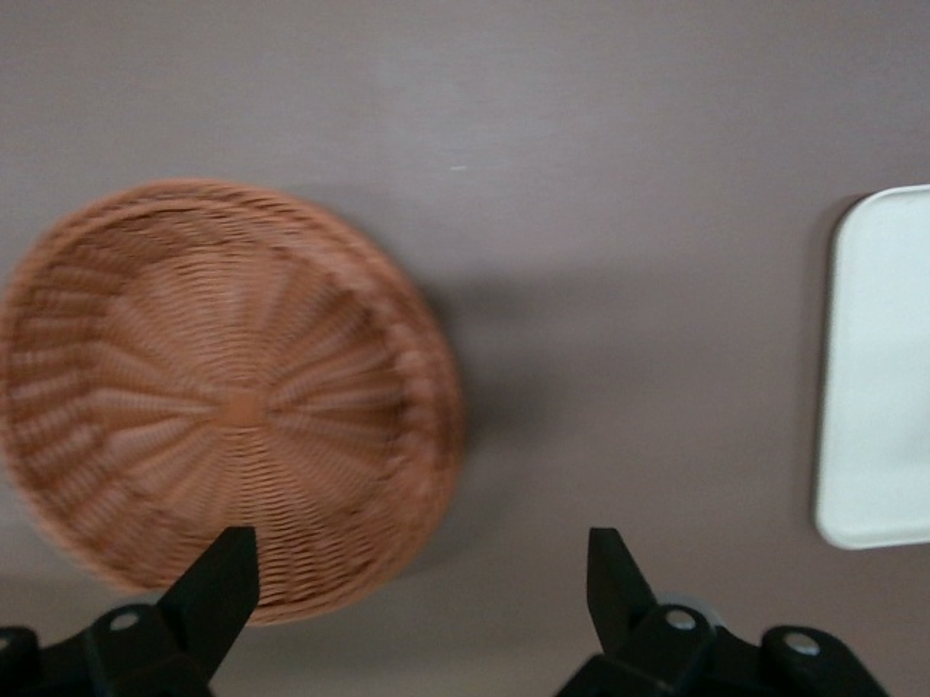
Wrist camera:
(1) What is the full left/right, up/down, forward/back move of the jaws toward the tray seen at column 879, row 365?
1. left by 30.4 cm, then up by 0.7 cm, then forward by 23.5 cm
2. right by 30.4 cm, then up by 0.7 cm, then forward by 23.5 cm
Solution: 2. right by 30.4 cm, then up by 0.7 cm, then forward by 23.5 cm
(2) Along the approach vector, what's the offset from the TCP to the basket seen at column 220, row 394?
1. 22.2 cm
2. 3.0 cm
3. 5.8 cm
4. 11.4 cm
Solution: 1. 22.2 cm
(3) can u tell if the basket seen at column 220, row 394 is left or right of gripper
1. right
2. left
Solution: 2. left
